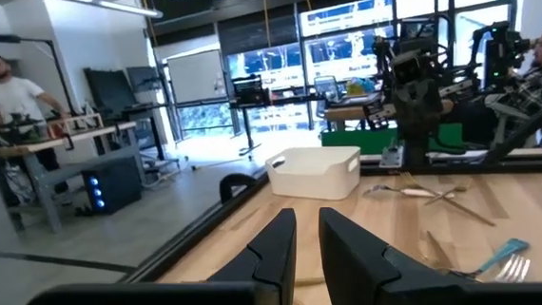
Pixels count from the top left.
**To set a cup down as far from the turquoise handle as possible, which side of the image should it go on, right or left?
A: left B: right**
A

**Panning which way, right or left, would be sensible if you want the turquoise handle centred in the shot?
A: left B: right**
B

